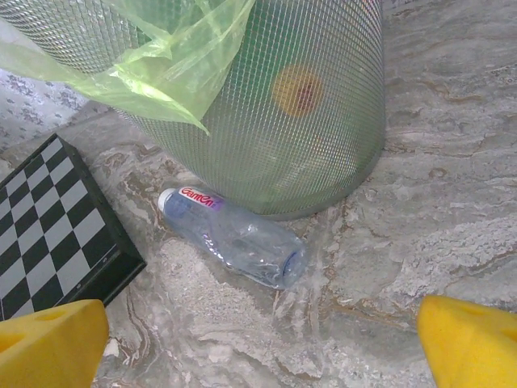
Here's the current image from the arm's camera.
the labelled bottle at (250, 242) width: 5 cm
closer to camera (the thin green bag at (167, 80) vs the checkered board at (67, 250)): the thin green bag
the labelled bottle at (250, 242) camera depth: 27 cm
